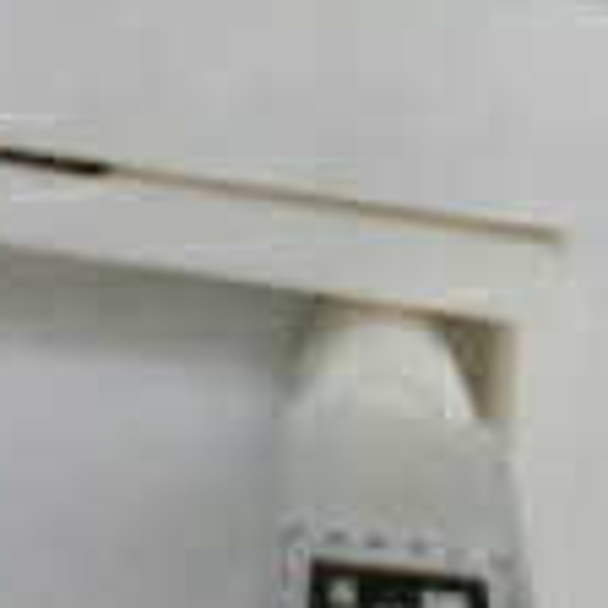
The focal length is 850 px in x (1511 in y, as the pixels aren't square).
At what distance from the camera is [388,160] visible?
0.128 m

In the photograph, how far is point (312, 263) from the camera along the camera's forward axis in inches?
5.16

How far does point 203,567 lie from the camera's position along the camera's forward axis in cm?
16.5

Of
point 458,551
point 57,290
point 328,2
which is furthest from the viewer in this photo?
point 57,290

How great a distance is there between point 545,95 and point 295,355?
5.5 cm

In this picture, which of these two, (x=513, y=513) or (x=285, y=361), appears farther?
(x=285, y=361)

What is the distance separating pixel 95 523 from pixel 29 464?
1.3cm

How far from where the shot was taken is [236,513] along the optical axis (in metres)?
0.164

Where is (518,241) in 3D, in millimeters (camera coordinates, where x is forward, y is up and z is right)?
(129, 5, 33)

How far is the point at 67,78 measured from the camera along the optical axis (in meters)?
0.127

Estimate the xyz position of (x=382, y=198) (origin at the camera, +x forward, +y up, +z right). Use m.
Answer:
(0.129, 0.009, 0.012)

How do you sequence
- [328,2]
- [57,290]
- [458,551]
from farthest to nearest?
[57,290]
[328,2]
[458,551]

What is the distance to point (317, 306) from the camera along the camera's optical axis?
0.157m

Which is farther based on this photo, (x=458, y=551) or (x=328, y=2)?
(x=328, y=2)

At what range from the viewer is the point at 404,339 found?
134 mm

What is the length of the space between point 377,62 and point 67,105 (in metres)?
0.045

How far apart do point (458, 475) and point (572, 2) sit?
0.044m

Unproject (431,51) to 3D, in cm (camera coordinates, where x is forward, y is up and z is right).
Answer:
(12.6, 2.1, 1.9)

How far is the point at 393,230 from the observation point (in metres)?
0.130

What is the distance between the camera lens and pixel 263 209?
0.426ft

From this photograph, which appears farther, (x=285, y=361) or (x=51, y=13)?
(x=285, y=361)

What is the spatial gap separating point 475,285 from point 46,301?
7.8cm

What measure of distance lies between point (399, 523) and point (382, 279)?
0.032 m
